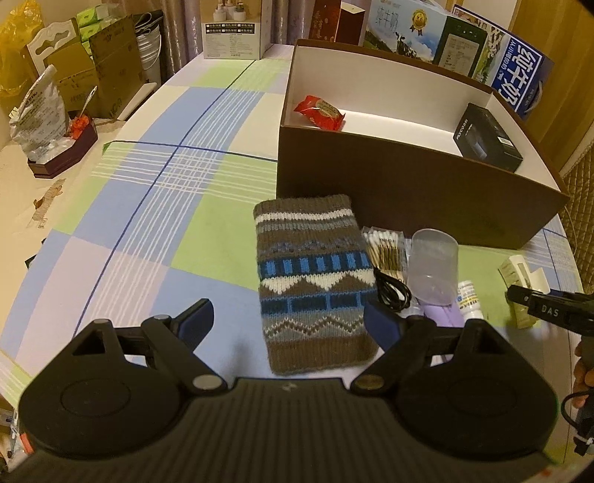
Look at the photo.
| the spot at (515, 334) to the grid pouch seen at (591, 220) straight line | no grid pouch in view |
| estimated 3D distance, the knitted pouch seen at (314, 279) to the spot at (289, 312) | 3.1 centimetres |
